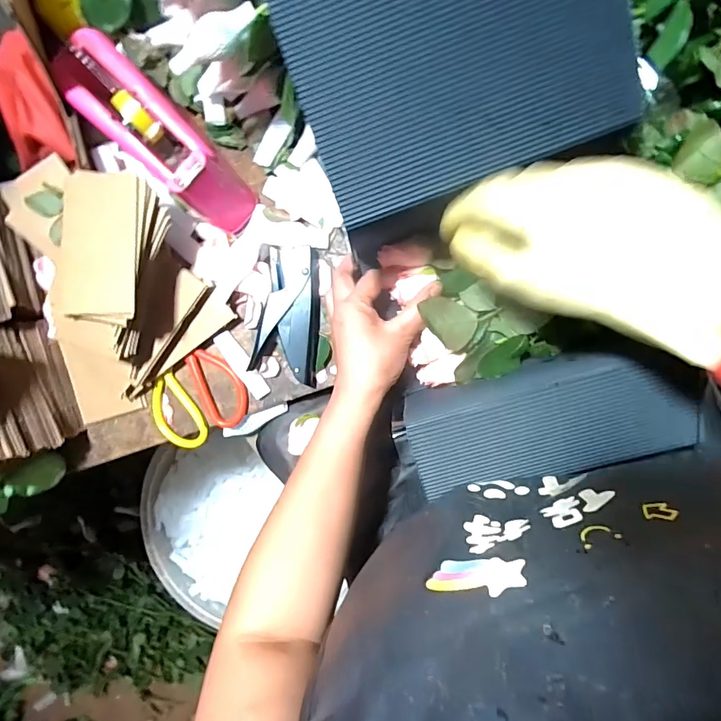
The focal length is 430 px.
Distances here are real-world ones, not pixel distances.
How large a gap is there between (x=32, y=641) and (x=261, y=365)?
170.4 centimetres

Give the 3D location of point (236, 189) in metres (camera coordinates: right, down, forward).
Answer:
(-0.135, -0.186, 0.473)

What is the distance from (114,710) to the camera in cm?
153.1

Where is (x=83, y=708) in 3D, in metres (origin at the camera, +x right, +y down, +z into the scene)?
(-0.974, 1.224, 1.528)

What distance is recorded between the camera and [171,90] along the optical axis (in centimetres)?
48.0

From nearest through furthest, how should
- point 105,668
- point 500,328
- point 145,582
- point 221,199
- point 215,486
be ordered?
point 500,328, point 221,199, point 215,486, point 145,582, point 105,668

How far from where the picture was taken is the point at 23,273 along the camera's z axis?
49.5 centimetres

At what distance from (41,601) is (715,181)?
1.98m

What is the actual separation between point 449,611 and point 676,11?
50.5 centimetres

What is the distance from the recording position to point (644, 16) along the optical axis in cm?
38.5

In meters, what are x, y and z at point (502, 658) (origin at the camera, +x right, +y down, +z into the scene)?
(0.055, 0.115, 0.168)

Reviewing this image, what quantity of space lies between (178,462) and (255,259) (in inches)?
27.29

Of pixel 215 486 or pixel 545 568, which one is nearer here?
pixel 545 568

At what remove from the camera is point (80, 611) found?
1374 millimetres

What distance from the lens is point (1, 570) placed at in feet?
4.83

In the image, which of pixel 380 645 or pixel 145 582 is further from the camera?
pixel 145 582

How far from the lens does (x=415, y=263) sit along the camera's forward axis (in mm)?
407

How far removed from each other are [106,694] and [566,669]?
1.98 metres

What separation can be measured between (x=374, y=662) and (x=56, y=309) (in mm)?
458

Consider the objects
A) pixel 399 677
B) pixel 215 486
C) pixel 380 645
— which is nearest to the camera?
pixel 399 677

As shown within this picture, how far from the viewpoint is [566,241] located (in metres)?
0.26

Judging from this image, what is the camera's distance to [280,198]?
0.49 metres
